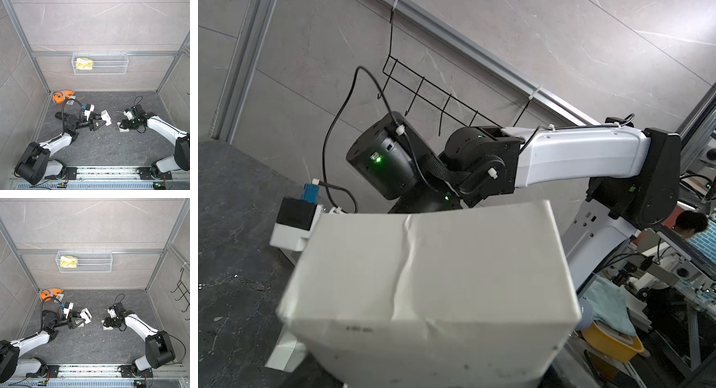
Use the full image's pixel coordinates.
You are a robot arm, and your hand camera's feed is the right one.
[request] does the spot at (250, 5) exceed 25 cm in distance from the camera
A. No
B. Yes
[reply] B
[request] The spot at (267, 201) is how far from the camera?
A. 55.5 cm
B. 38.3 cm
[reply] A
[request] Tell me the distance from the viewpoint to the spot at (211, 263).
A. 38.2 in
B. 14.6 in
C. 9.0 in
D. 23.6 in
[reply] B
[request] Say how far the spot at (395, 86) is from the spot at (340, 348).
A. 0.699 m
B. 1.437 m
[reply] A
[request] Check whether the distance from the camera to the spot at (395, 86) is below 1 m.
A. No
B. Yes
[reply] B
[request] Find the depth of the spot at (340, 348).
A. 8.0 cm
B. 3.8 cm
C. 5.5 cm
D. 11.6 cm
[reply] C
